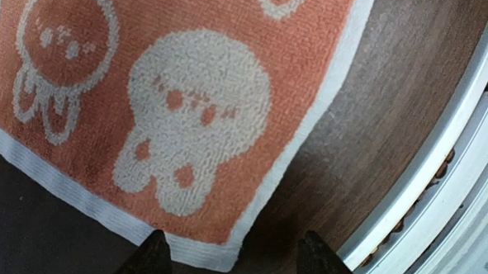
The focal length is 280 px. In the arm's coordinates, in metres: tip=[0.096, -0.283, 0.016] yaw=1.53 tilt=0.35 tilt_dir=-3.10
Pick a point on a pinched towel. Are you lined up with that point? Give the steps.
Pinched towel: at (160, 43)
Going straight down, the gripper lands at: (234, 235)
Error right in the picture: about -0.026 m
Error up in the picture: about 0.073 m
Picture right, in the arm's axes = (cos(yaw), sin(yaw)) = (cos(1.53), sin(1.53)) = (0.041, 0.999)
Picture up, in the arm's axes = (-sin(yaw), cos(yaw)) = (-0.999, 0.041)
Move = error right * picture right + error up * picture up = -0.026 * (0.041, 0.999) + 0.073 * (-0.999, 0.041) = (-0.074, -0.023) m
Goal = tip + move = (0.096, -0.283) + (-0.074, -0.023) = (0.022, -0.306) m
Distance to move = sqrt((-0.074)^2 + (-0.023)^2) = 0.077 m
Lined up (within 0.02 m)? 0.077 >= 0.02, so no
